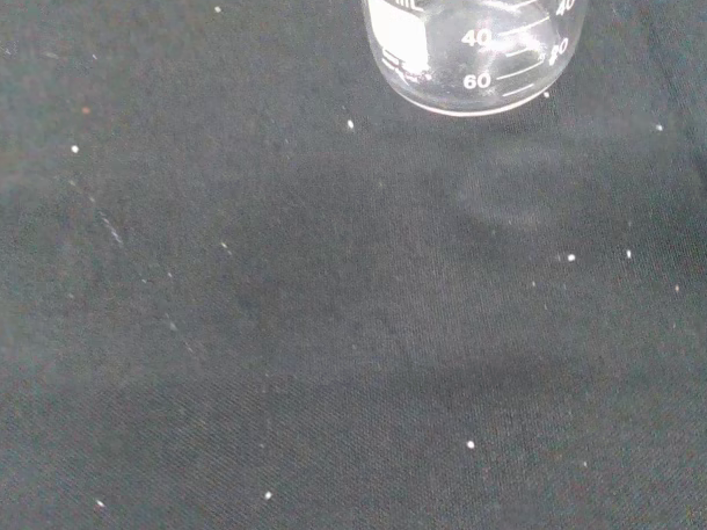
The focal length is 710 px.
[INFO] the spot at pixel x=216, y=463 / the bench at x=329, y=334 distance: 3.9 cm
[INFO] the spot at pixel x=65, y=313 distance from lens: 17.4 cm
[INFO] the bench at x=329, y=334 distance from viewpoint: 17.1 cm
